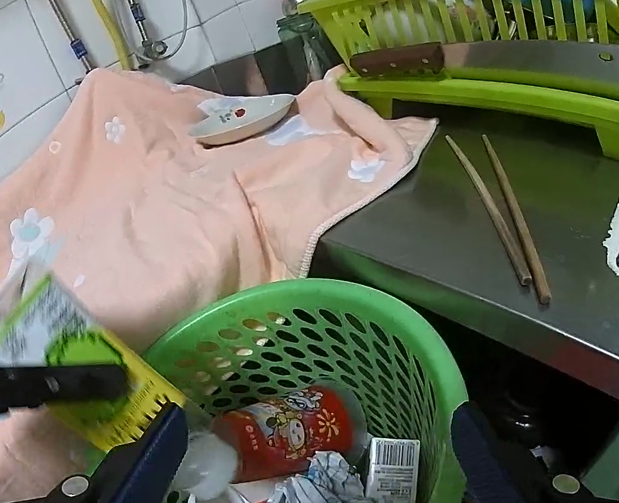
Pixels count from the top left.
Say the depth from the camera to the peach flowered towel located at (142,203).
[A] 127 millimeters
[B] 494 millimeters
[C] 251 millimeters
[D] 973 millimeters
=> B
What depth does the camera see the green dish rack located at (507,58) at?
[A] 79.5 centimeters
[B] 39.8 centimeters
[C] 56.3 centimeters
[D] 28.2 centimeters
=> D
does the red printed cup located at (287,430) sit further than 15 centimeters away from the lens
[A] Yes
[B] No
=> A
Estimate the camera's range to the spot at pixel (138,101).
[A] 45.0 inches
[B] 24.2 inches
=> B
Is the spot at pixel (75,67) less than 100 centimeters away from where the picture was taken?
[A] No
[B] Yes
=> B
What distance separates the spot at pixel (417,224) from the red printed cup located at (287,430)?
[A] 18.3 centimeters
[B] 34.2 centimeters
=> A
